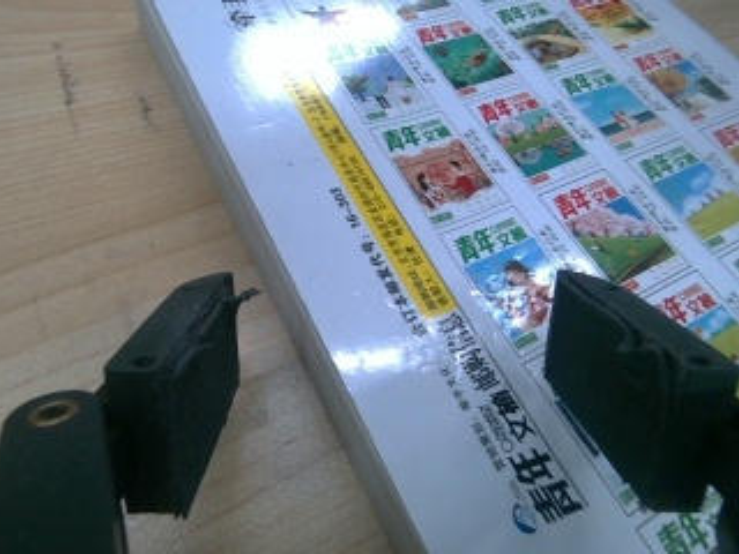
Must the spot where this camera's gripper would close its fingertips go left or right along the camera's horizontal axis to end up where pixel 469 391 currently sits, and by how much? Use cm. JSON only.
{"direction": "right", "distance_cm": 1.7}

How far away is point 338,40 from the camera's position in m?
0.152

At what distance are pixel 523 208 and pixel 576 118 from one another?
0.140 ft

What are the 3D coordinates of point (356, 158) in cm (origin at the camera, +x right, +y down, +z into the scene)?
(-0.3, -3.1, 12.9)

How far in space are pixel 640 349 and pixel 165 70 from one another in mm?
152

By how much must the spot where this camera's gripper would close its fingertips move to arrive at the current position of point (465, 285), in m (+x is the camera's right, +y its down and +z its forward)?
(0.019, -0.006, 0.005)

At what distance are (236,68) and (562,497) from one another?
129 mm

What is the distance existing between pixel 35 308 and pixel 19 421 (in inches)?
2.85

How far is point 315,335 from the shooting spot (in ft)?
0.345

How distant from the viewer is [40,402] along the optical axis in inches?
2.41

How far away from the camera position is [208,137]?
0.428 ft

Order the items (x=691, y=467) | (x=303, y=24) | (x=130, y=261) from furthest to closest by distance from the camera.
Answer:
(x=303, y=24) > (x=130, y=261) > (x=691, y=467)

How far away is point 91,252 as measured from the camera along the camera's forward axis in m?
0.127

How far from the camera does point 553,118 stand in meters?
0.153

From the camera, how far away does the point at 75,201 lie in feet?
0.437

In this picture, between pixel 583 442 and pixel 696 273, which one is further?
pixel 696 273

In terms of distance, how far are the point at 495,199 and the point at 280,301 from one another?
0.203 feet

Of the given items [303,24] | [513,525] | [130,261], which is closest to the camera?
[513,525]

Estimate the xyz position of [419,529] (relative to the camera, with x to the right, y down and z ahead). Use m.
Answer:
(0.009, 0.046, 0.090)

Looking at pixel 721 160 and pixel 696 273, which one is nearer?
pixel 696 273

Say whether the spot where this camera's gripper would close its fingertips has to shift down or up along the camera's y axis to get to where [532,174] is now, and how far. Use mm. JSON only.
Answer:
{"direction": "up", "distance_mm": 36}

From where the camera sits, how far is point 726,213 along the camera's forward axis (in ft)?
0.479

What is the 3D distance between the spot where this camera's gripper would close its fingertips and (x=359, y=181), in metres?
0.034

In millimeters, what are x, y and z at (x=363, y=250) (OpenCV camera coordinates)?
(-2, -6, 116)

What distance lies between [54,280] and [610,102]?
0.557 ft

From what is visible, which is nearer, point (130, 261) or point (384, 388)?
point (384, 388)

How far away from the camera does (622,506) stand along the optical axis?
0.101 metres
